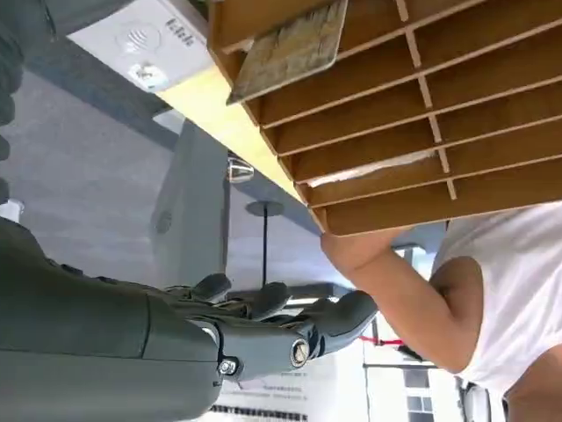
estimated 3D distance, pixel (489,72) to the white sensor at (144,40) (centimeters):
21.1
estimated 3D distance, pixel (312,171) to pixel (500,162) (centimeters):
11.5
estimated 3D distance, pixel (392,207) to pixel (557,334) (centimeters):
60.1
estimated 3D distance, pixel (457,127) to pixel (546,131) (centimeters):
4.9
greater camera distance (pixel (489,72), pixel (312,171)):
pixel (312,171)
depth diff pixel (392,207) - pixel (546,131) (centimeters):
5.6
